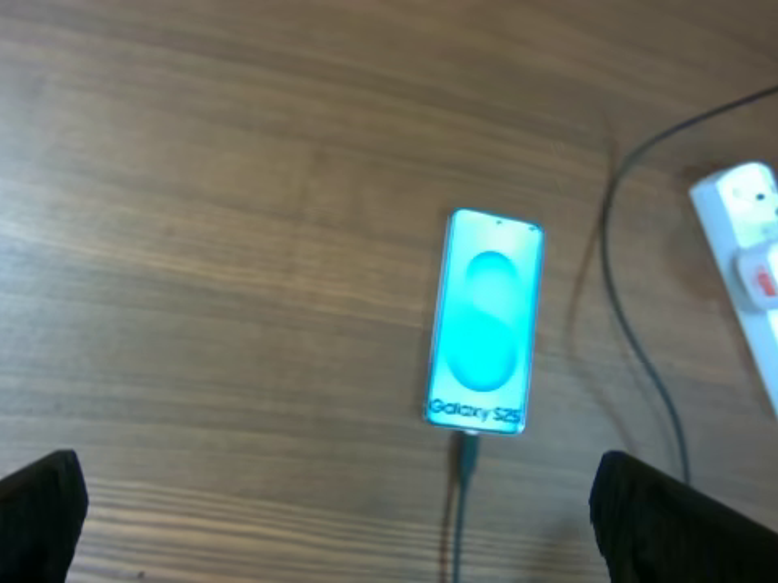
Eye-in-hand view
Input: Relative to the gripper, how far over to the left or right is the phone? Roughly is fine. Tell me briefly.
Output: Should be 92 mm right.
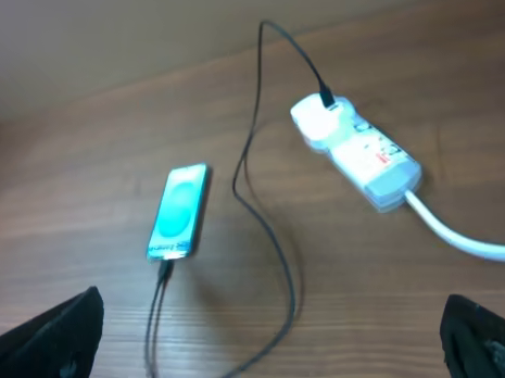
Input: Relative to the gripper, how far over to the left or right is the phone at (175, 232)? Roughly is fine. Tell me briefly.
Output: Should be 132 mm left.
